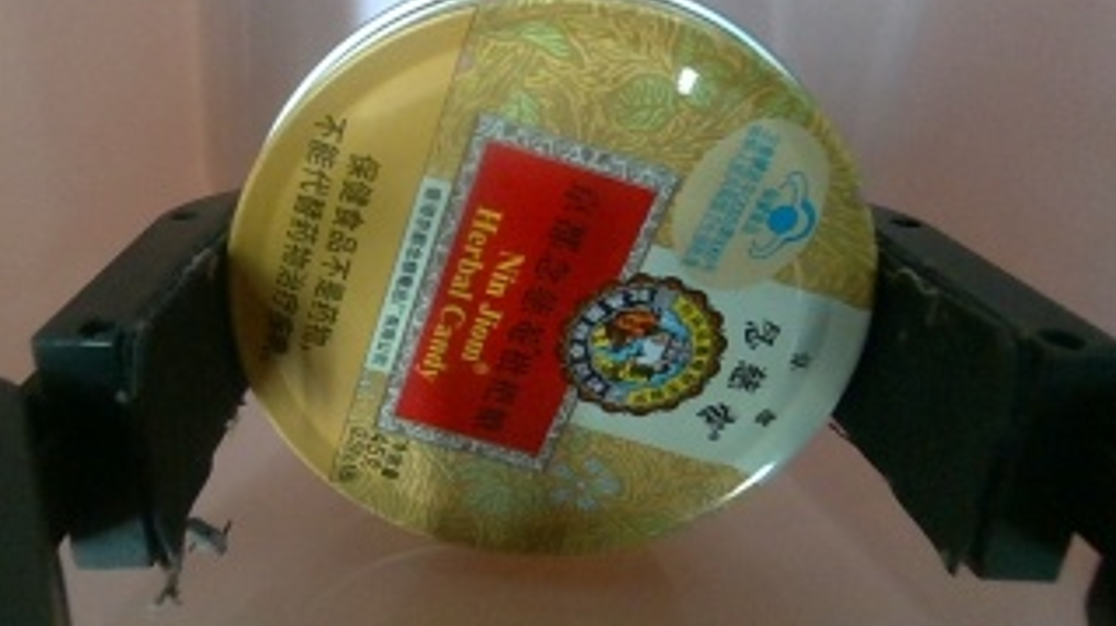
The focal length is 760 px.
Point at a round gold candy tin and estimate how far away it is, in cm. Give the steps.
Location: (554, 257)
Edges: (232, 262), (872, 262)
Size in the image = 872 - 232 = 640 px
Actual size ≈ 6.8 cm
Distance = focal length · actual size / size in the image = 760 · 6.8 / 640 = 8.1 cm
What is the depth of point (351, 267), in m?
0.081
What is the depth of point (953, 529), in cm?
7.4
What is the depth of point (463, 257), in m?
0.079
